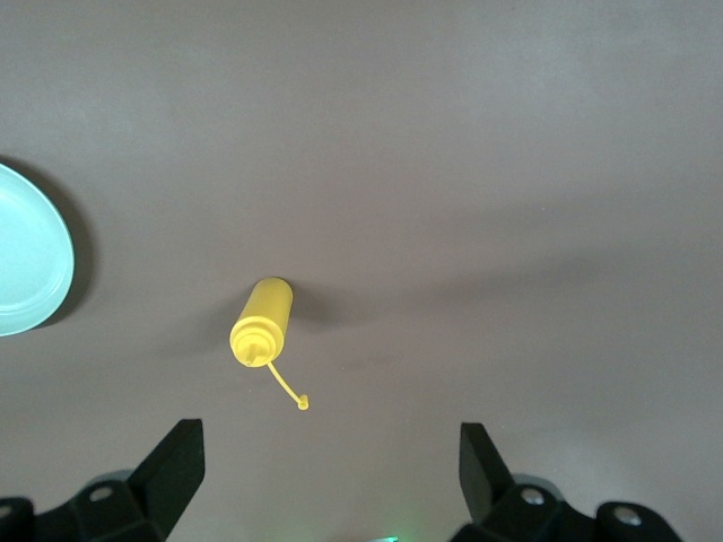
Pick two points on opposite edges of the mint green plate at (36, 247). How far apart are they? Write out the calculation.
Actual size: about 15.1 cm
Edge pixels: (36, 189), (36, 325)
Size in the image = 325 - 189 = 136 px
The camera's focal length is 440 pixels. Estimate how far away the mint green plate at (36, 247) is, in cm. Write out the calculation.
Distance from the camera = focal length * actual size / size in the image = 440 * 15.1 / 136 = 48.9 cm
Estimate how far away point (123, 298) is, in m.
0.506
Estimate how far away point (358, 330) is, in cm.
54.1
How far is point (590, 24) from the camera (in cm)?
47.2
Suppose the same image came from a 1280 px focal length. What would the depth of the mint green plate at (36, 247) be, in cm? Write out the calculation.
Distance from the camera = focal length * actual size / size in the image = 1280 * 15.1 / 136 = 142.1 cm
